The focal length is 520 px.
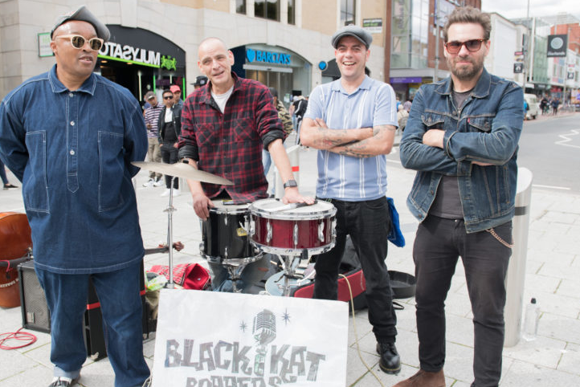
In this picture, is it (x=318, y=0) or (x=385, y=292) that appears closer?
(x=385, y=292)

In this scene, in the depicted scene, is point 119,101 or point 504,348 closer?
point 119,101

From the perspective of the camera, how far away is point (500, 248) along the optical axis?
275cm

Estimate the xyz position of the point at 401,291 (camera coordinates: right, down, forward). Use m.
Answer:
(0.97, 0.86, 4.70)

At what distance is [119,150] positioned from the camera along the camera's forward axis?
9.12 ft

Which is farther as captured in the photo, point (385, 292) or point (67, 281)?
point (385, 292)

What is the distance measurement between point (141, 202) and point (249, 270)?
5.42 m

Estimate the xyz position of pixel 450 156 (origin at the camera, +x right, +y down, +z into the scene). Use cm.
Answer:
(81, -19, 273)

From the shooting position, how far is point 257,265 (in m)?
4.11

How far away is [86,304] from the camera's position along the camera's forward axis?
3098 millimetres

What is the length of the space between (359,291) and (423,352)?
1.23 meters

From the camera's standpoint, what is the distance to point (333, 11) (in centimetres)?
2770

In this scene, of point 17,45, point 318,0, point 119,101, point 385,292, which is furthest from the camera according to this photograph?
point 318,0

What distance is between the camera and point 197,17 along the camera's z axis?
1929 cm

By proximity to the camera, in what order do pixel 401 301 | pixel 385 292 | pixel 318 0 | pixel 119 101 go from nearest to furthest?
pixel 119 101, pixel 385 292, pixel 401 301, pixel 318 0

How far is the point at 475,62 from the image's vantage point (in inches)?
107

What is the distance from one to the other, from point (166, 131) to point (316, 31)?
18576 mm

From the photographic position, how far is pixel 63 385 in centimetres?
298

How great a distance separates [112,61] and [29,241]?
14339mm

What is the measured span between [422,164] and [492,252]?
57 cm

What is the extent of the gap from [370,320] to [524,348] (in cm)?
118

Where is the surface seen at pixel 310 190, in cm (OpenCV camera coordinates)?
(37, -5, 981)

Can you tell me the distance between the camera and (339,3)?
28284mm
